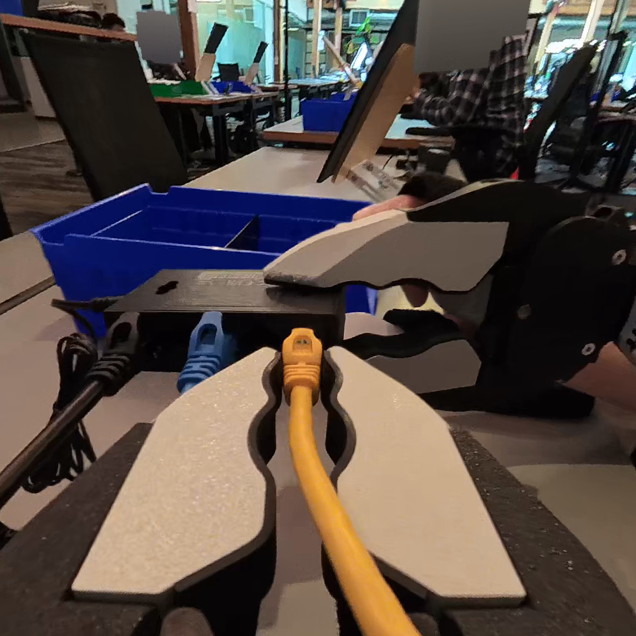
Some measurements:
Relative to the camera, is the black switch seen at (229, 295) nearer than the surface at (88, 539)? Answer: No.
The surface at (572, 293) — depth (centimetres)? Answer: 18.9 cm.
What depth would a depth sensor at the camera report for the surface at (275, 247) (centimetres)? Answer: 56.4 cm.
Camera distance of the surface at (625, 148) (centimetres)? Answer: 465.1 cm.
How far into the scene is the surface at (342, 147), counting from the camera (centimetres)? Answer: 80.0 cm.
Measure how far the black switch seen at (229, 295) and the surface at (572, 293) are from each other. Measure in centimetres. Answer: 13.8 cm.
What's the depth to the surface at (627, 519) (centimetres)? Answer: 26.5 cm.
